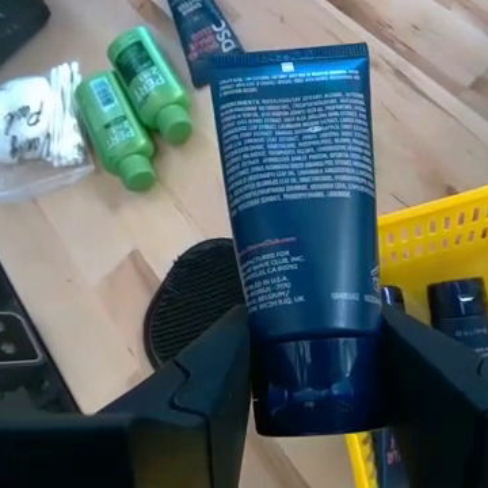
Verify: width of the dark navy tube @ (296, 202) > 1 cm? yes
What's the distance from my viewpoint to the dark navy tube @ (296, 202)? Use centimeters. 9.4 cm
